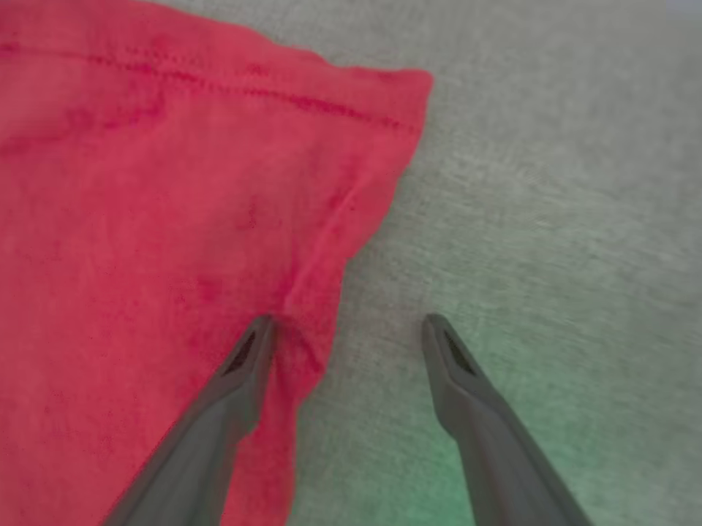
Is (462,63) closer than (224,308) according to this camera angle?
No

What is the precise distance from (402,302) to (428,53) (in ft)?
0.314

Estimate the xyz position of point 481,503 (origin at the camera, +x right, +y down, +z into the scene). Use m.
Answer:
(0.024, 0.045, 0.067)

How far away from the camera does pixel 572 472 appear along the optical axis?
124mm

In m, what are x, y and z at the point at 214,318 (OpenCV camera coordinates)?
(-0.043, 0.018, 0.112)

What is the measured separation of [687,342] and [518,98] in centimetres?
10.8

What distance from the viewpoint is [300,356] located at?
0.377ft

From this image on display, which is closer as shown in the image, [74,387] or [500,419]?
[500,419]

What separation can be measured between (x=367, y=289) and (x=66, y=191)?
0.346 feet

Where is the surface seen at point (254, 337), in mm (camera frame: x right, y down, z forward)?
(-25, 20, 95)

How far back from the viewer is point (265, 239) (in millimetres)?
116

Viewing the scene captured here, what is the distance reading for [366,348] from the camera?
0.125m

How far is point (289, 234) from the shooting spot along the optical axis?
0.117 m

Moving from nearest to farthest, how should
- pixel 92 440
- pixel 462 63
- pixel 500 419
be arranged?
pixel 500 419 < pixel 92 440 < pixel 462 63

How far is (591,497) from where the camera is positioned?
0.404 ft

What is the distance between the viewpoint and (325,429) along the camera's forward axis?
0.121 m

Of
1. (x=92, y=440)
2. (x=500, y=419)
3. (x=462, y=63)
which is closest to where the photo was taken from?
(x=500, y=419)

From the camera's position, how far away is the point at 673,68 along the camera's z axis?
0.138 m

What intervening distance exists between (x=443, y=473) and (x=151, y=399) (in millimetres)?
97

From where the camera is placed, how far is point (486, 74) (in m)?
0.139

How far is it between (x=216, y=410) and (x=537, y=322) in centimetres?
10.9
